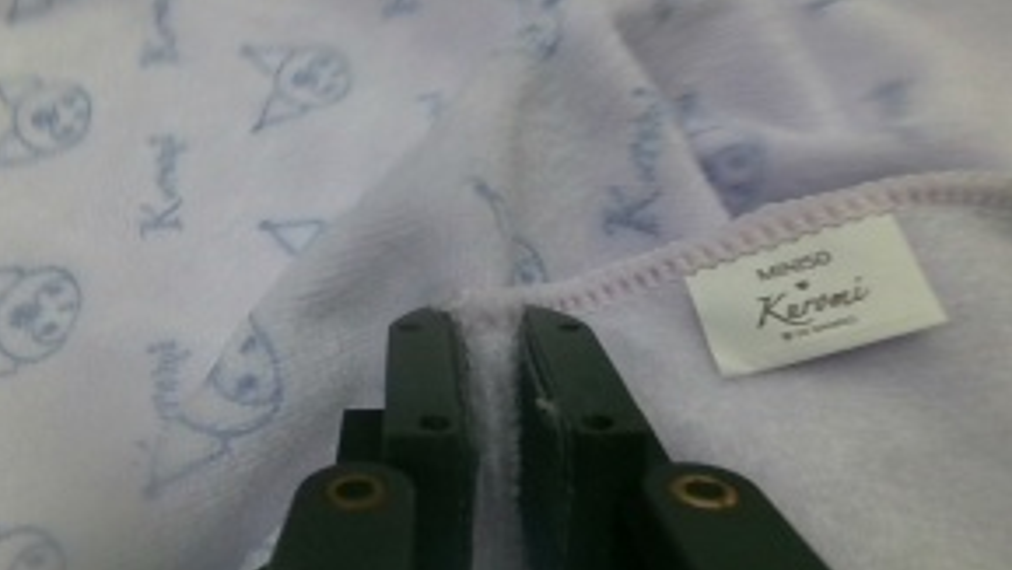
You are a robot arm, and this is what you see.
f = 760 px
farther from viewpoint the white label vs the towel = towel
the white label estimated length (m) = 0.04
